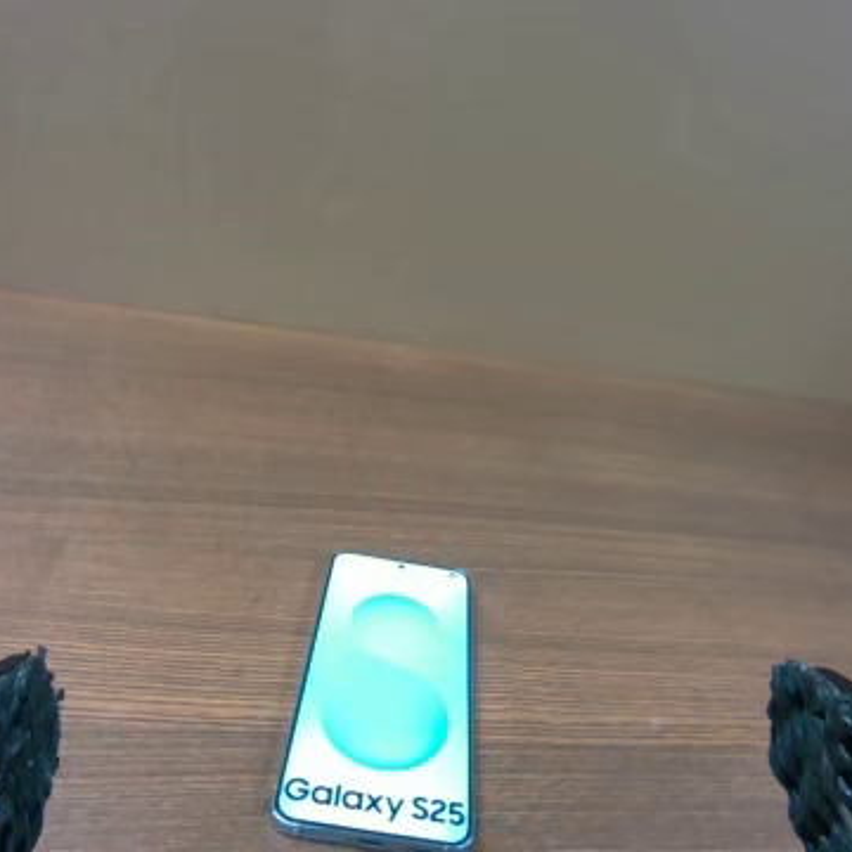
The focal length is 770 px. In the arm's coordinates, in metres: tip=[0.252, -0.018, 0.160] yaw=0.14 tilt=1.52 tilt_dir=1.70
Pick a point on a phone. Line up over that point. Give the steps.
Phone: pixel (372, 789)
Where the gripper would land: below the picture
Gap right in the picture ≈ 0.014 m
Gap up in the picture ≈ 0.109 m
Picture right, in the arm's axes = (cos(yaw), sin(yaw)) = (cos(0.14), sin(0.14)) = (0.990, 0.140)
Picture up, in the arm's axes = (-sin(yaw), cos(yaw)) = (-0.140, 0.990)
Move = gap right × picture right + gap up × picture up = 0.014 × (0.990, 0.140) + 0.109 × (-0.140, 0.990) = (-0.001, 0.110) m
New position = tip + move = (0.252, -0.018) + (-0.001, 0.110) = (0.251, 0.092) m
Distance to move = √((-0.001)² + 0.110²) = 0.110 m
Lined up already (within 0.02 m)? 0.110 ≥ 0.02, so no
